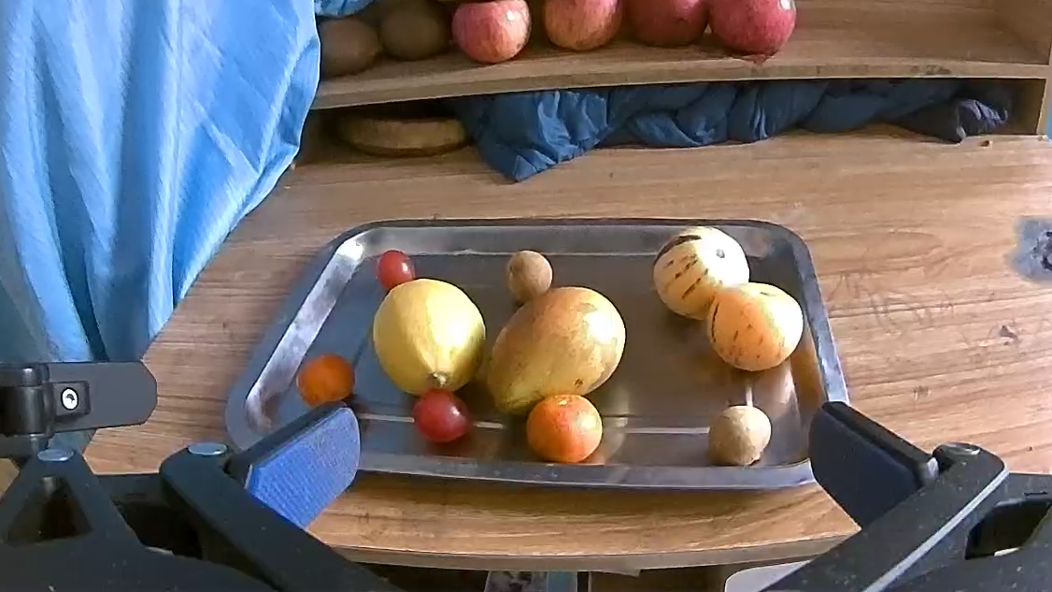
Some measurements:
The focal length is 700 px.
- breadth of the yellow lemon (centimeters): 5.4
- farther from viewpoint the yellow lemon vs the steel tray: steel tray
- estimated 3D distance, the steel tray at pixel (287, 333) to the mango at pixel (558, 348) (centimeters): 16.6
- line length the light blue garment at pixel (72, 16) to the shelf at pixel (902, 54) (centimeters): 60.5
- the shelf depth estimate (centimeters): 51.9
